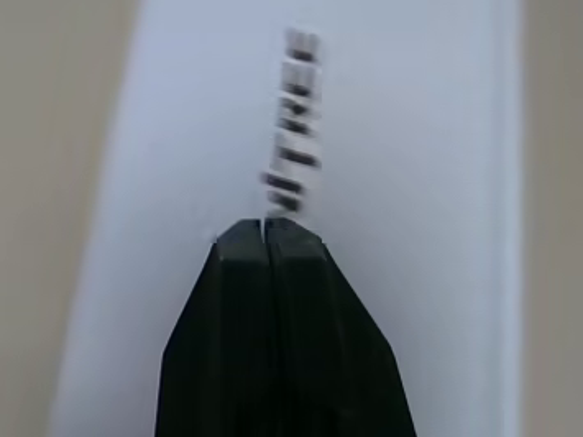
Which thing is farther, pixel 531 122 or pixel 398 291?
pixel 531 122

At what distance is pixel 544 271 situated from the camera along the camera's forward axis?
150 millimetres

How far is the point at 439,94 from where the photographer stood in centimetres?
14.7

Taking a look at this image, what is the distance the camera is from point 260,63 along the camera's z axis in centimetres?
14.5

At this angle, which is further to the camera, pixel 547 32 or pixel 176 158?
pixel 547 32

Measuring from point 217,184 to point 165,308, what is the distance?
28 mm

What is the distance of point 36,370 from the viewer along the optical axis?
13.1 cm

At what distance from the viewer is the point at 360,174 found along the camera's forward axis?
139 mm

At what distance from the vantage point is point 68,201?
0.463ft

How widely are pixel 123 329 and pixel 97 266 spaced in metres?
0.016

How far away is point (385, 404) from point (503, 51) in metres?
0.116

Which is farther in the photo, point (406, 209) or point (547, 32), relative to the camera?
point (547, 32)

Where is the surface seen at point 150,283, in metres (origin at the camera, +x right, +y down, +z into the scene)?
(-0.029, 0.013, 0.129)

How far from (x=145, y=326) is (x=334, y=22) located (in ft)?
0.263

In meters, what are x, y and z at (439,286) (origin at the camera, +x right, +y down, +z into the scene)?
(0.029, 0.014, 0.133)

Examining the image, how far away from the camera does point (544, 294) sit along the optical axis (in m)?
0.148

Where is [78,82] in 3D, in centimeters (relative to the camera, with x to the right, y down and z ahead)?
(-5.0, -3.2, 14.9)

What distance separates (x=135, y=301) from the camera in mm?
129

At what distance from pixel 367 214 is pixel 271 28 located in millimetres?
48

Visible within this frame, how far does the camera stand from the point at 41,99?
5.64 inches

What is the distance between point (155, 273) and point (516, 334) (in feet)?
0.253
